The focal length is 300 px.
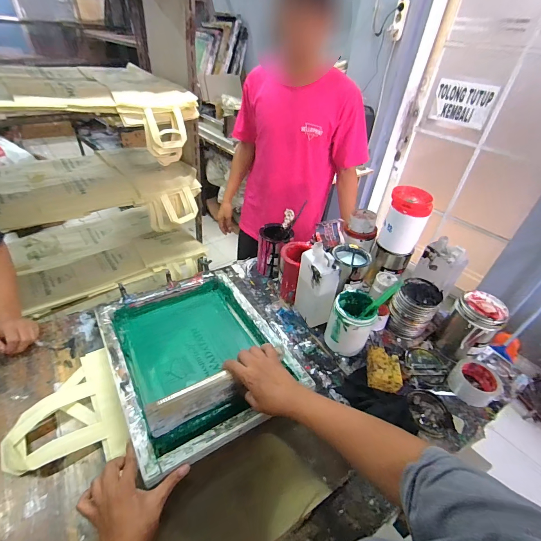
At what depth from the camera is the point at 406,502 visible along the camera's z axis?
1.239ft

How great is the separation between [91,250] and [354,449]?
1581mm

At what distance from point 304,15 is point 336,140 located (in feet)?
1.225

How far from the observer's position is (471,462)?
2.258 feet

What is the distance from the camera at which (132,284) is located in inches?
56.45

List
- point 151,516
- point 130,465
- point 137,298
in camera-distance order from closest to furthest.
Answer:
point 151,516, point 130,465, point 137,298

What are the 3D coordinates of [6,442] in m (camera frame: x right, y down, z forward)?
(-0.490, 0.319, 0.550)

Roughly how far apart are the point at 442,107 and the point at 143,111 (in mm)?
1782

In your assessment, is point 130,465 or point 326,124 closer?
point 130,465

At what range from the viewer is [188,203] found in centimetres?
139.0

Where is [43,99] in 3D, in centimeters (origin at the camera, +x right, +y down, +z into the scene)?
(-70.9, -53.5, 92.8)

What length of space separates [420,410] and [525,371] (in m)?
1.642

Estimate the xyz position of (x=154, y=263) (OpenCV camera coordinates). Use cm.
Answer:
(-57.9, -3.4, 148.5)

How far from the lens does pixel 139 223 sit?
5.679 ft

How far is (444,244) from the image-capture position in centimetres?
78.3

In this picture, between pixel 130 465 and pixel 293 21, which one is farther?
pixel 293 21

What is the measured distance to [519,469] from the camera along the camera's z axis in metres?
1.450

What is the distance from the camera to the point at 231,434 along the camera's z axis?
56.0 centimetres

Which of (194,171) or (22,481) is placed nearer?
(22,481)

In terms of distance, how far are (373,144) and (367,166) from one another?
6.36 inches

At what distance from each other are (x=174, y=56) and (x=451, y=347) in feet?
4.982

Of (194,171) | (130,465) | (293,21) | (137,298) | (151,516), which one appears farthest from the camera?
(194,171)

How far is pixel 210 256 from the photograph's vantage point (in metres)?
2.646
